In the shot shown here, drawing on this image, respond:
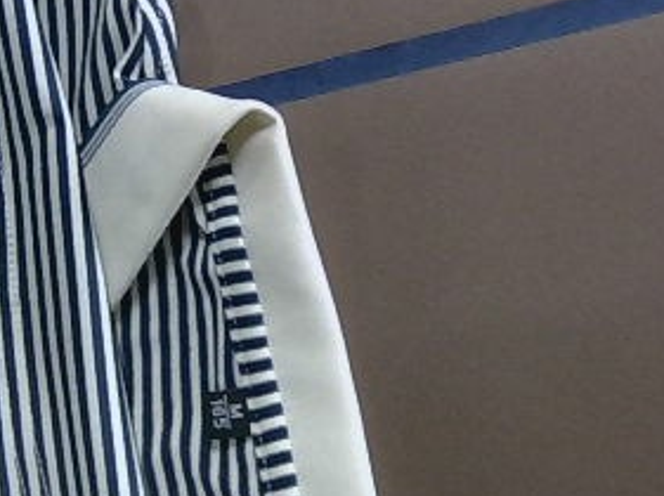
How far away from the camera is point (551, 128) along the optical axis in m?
0.308

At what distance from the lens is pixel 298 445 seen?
30.7cm

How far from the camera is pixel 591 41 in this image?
1.011 feet

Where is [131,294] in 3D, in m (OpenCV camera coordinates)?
(-0.062, 0.014, 0.333)

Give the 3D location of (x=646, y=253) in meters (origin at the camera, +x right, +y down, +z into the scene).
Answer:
(0.084, 0.002, 0.299)

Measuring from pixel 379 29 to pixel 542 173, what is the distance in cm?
6.4

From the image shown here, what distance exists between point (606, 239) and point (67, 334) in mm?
156

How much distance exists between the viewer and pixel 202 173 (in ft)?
1.052

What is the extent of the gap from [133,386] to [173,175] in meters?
0.065

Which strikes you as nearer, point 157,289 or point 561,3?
point 561,3

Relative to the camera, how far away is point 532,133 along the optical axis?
0.309 meters

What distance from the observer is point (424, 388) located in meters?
0.307

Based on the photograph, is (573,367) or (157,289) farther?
(157,289)

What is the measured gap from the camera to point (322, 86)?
1.061 feet

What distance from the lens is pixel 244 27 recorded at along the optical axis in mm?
331

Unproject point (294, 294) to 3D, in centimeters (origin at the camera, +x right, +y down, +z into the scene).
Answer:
(-1.1, 1.3, 31.1)

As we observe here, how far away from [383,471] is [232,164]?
9.8 centimetres

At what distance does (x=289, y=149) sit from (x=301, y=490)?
9.7 centimetres

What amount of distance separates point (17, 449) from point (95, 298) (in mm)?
51

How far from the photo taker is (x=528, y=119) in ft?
1.015
